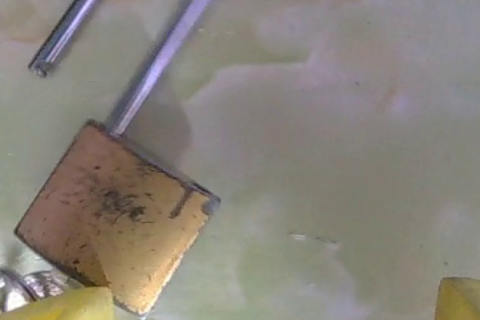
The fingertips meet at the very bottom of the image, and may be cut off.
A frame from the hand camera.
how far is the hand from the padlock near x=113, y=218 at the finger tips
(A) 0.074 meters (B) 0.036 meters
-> (B) 0.036 meters
